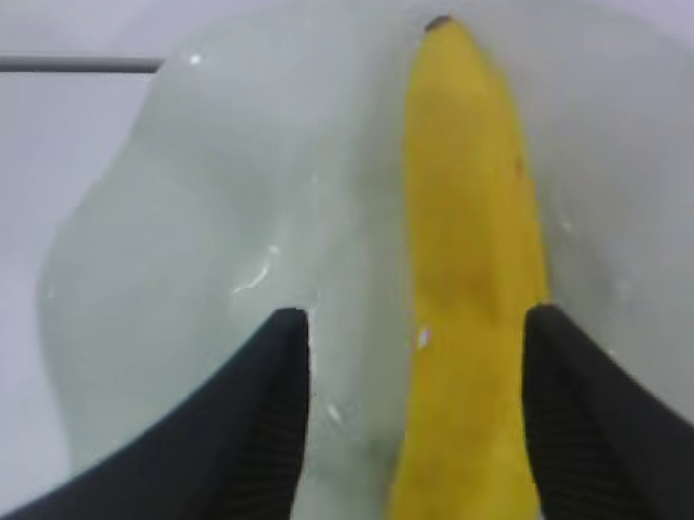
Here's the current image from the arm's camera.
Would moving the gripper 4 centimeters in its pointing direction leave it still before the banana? Yes.
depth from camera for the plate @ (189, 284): ~22.1 centimeters.
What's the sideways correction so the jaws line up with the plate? Left by 7.4 centimeters.
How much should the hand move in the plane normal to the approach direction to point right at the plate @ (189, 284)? Left by 7.4 centimeters; down by 3.9 centimeters.
